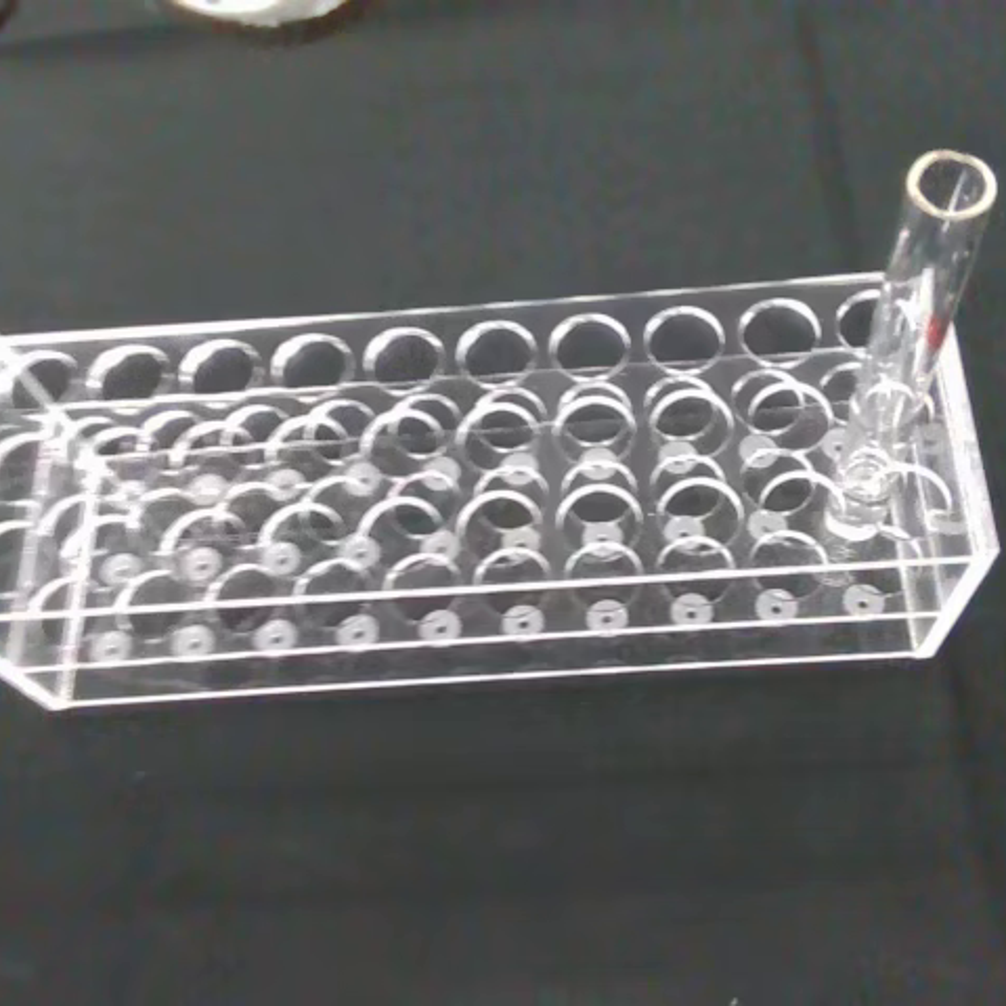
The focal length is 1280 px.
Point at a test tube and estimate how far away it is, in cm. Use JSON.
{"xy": [948, 187], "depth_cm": 25.2}
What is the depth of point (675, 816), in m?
0.344
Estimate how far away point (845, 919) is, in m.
0.329
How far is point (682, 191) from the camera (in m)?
0.436
